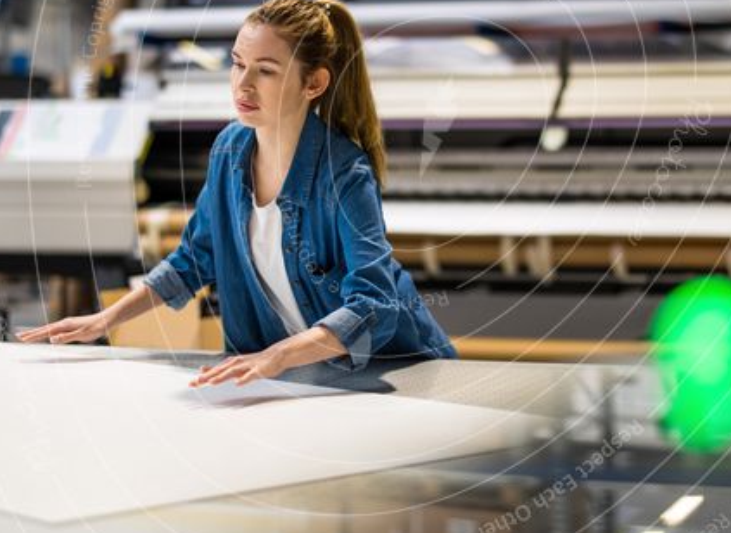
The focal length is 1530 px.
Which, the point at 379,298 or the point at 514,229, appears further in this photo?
the point at 514,229

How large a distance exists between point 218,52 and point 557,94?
153 cm

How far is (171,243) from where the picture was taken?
5.14 metres

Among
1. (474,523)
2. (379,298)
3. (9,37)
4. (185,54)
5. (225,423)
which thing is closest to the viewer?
(474,523)

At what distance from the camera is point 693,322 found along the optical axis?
18.0ft

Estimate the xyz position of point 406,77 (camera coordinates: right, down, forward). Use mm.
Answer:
(139, -638, 5150)

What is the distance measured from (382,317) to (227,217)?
1.22ft

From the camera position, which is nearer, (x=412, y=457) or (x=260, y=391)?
(x=412, y=457)

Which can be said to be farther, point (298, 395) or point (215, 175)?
point (215, 175)

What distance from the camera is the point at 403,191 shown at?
16.9 ft

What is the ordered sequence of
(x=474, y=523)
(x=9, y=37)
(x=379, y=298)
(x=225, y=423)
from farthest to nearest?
(x=9, y=37) > (x=379, y=298) > (x=225, y=423) > (x=474, y=523)

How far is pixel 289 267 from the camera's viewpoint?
2.45 metres

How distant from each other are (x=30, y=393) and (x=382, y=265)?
22.3 inches

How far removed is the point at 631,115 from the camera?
4.83 metres

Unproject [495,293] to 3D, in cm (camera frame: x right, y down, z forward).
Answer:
(51, 11, 609)

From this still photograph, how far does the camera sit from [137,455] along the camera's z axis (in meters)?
1.72

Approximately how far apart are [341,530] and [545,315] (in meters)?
4.84

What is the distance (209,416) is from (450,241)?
10.5 ft

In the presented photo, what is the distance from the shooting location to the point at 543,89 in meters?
4.98

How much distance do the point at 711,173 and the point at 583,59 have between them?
697 mm

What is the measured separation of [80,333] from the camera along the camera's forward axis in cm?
233

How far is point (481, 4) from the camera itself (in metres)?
5.44

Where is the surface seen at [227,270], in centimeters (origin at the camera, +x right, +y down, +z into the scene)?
(-22, 1, 247)
